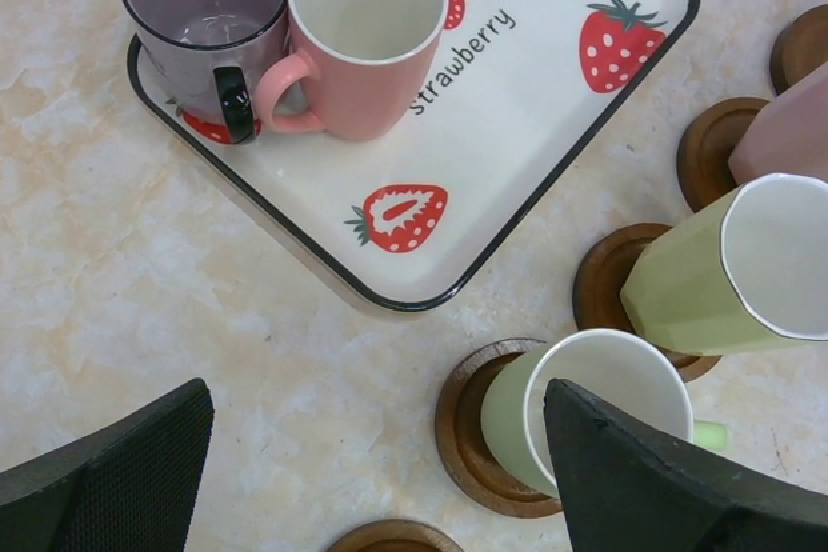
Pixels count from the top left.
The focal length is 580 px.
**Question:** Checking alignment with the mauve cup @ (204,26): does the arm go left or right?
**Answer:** Left

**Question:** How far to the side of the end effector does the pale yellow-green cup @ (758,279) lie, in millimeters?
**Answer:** Right: 211 mm

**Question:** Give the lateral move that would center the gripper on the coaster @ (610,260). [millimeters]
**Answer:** Right: 154 mm

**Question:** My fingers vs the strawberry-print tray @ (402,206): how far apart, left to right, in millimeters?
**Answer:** Right: 16 mm

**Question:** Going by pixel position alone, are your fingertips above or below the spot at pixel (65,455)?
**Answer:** Above

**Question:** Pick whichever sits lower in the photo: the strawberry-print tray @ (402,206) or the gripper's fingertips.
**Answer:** The gripper's fingertips

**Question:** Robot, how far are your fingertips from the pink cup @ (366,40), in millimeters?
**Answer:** 258 mm

